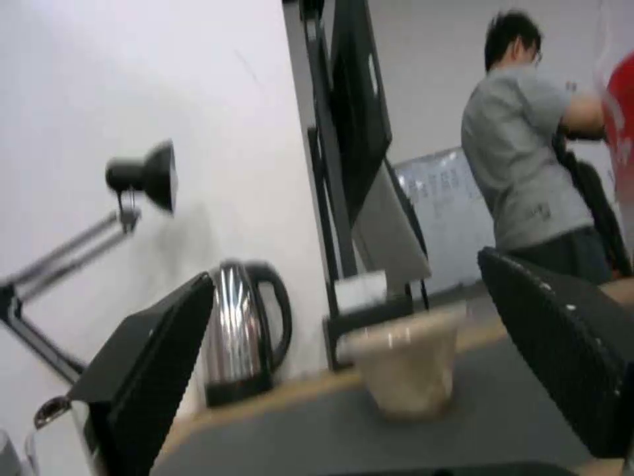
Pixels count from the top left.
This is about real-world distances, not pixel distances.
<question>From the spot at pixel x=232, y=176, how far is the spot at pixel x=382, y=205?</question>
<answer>About 116.9 cm</answer>
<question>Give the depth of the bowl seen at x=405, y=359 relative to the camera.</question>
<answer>About 28.9 cm</answer>
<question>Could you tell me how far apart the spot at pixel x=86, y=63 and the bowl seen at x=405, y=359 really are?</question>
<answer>About 108.0 cm</answer>
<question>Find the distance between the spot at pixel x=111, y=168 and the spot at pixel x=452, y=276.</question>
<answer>About 261.4 cm</answer>
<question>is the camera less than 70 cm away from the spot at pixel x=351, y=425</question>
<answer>Yes</answer>
